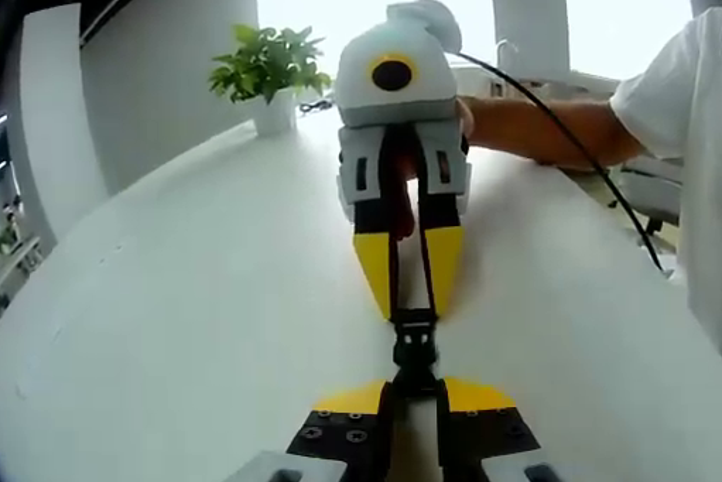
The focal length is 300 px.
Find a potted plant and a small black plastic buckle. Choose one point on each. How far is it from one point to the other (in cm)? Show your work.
Potted plant: pixel (270, 64), depth ~ 65.2 cm
Small black plastic buckle: pixel (414, 354), depth ~ 13.8 cm
Difference in the image plane ~ 65.2 cm
Depth difference = 65.2 - 13.8 = 51.4 cm
Distance = sqrt(difference in the image plane**2 + depth difference**2) = sqrt(65.2**2 + 51.4**2) = 83.0 cm
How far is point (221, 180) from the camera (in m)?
0.46
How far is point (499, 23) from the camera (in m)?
1.68
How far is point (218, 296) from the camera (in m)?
0.20
